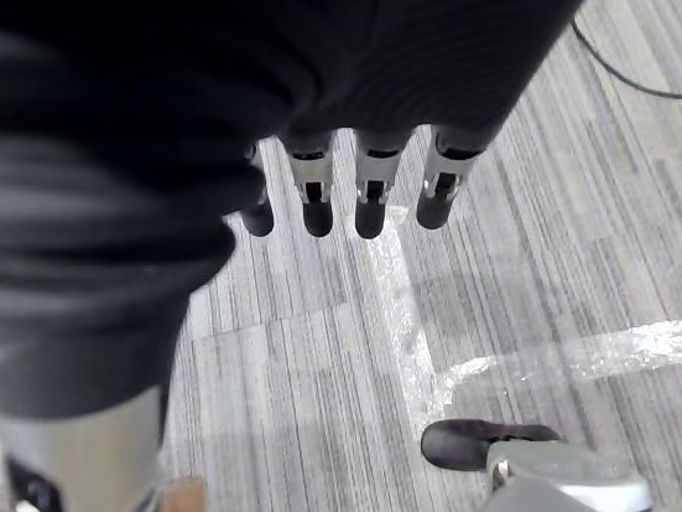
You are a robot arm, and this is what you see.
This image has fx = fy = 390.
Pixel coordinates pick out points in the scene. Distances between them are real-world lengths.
The straight-line distance between the spot at pixel <238, 451> and the spot at pixel <566, 234> is 62.1 cm.
Comparing how far the spot at pixel <649, 406> and the spot at pixel <289, 386> are from the camera, the farther is the spot at pixel <289, 386>.
The straight-line distance between the spot at pixel <234, 455> and the spot at pixel <577, 172> is 70.0 cm.
From the spot at pixel <649, 406> to the spot at pixel <289, 386> it is 50.5 cm.
Measured from the camera, the closer of the spot at pixel <206, 445> and the spot at pixel <566, 234> is the spot at pixel <566, 234>.
The depth of the spot at pixel <577, 172> is 58.8 cm.
In camera coordinates, the spot at pixel <238, 451> has a depth of 65.9 cm.
The spot at pixel <234, 455> appears at a camera distance of 66.0 cm.
